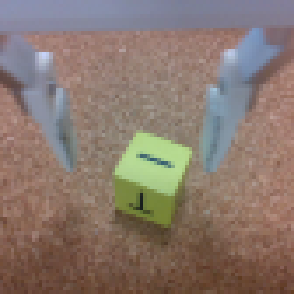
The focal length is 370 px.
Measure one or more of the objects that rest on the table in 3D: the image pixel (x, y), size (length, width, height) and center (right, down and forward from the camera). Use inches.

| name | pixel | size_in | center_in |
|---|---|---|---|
| yellow cube | [152, 169] | [1.4, 1.4, 1.4] | [0.2, 0.8, 8.3] |

